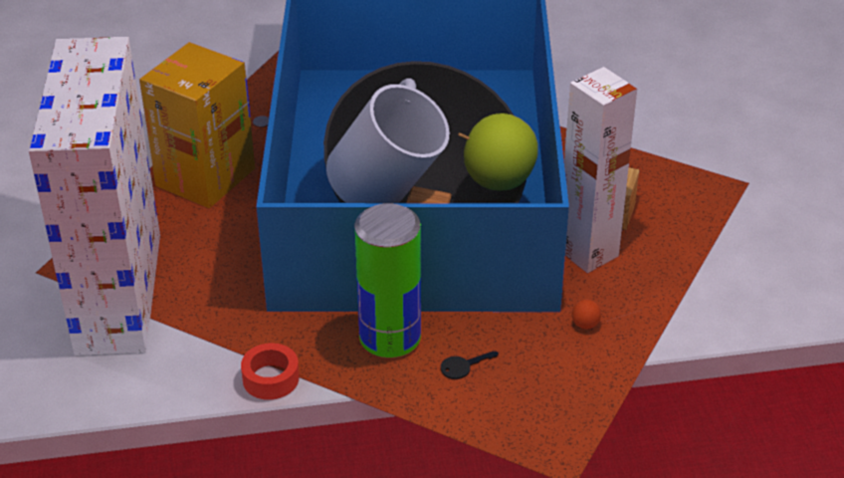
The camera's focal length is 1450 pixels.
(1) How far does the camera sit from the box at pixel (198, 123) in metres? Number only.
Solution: 1.3
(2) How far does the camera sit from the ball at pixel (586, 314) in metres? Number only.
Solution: 1.3
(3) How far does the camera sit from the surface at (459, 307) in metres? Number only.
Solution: 1.3
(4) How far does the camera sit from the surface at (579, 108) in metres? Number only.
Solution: 1.2
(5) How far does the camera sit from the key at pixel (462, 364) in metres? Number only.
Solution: 1.2
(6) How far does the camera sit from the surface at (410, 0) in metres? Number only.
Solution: 1.5
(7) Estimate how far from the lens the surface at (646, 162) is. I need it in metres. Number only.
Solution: 1.4
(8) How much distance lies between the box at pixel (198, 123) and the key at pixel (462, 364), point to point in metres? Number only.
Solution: 0.3
